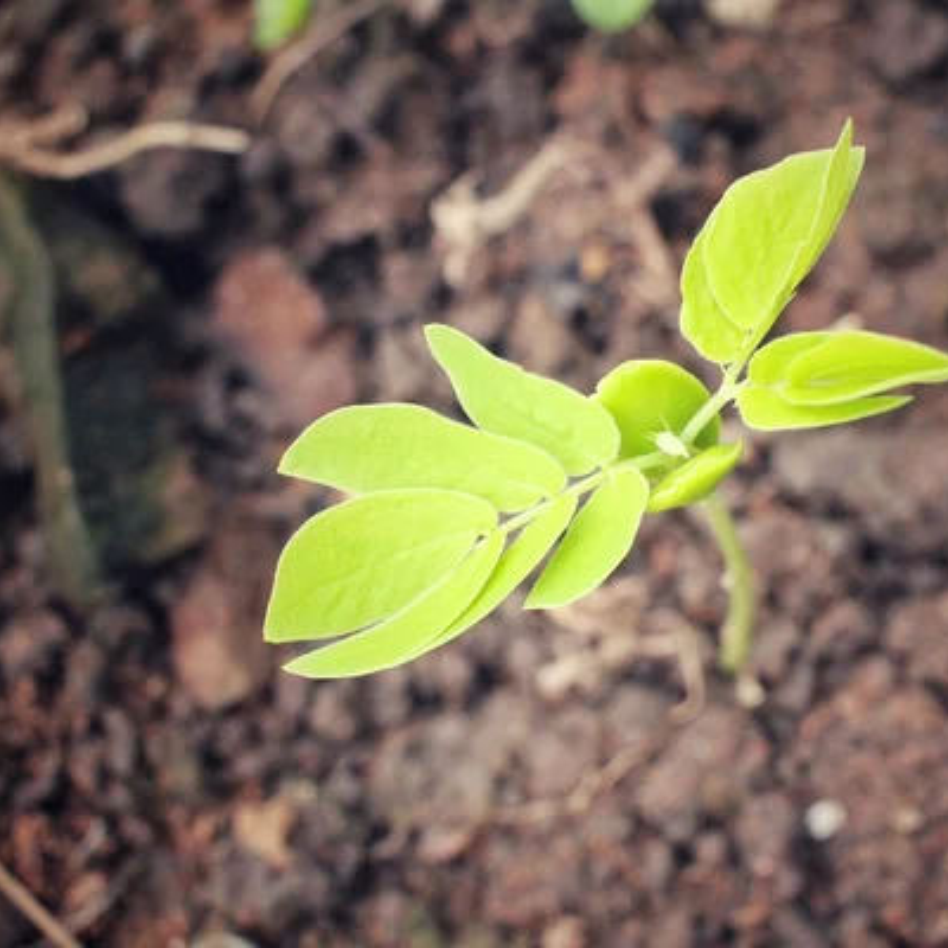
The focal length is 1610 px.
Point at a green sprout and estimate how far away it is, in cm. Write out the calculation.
Location: (577, 444)
Edges: (264, 629), (861, 167)
Apparent span = √((861 − 264)² + (629 − 167)²) = 755 px
Real span ≈ 7.7 cm
Distance = focal length × real span / apparent span = 1610 × 7.7 / 755 = 16.4 cm
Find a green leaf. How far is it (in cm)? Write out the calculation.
Location: (420, 456)
Edges: (295, 442), (562, 475)
Apparent span = √((562 − 295)² + (475 − 442)²) = 269 px
Real span ≈ 2.8 cm
Distance = focal length × real span / apparent span = 1610 × 2.8 / 269 = 16.8 cm
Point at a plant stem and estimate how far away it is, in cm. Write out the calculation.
Location: (733, 586)
Edges: (719, 494), (740, 669)
Apparent span = √((740 − 719)² + (669 − 494)²) = 176 px
Real span ≈ 2.4 cm
Distance = focal length × real span / apparent span = 1610 × 2.4 / 176 = 22.0 cm
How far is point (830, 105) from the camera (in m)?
0.275
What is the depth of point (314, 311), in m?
0.268
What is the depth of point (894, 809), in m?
0.238
